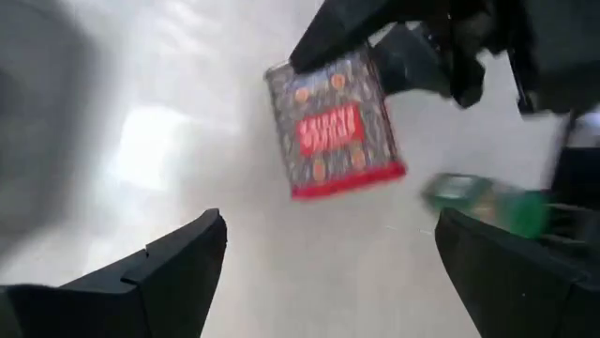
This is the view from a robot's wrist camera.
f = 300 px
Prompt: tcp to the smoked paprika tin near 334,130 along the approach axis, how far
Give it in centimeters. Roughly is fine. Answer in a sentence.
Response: The forward distance from the fingertips along the gripper's pointing direction to the smoked paprika tin near 334,130 is 6 cm.

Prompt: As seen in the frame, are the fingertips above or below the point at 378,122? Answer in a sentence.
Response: The fingertips appear below the point at 378,122 in the frame.

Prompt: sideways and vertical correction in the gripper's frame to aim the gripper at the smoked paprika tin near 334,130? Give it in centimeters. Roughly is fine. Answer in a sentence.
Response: The gripper should go 1 cm to the right and 2 cm up.

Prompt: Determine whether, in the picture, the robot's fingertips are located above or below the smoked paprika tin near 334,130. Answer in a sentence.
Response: In the picture, the robot's fingertips are below the smoked paprika tin near 334,130.

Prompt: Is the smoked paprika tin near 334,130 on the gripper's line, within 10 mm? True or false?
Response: False

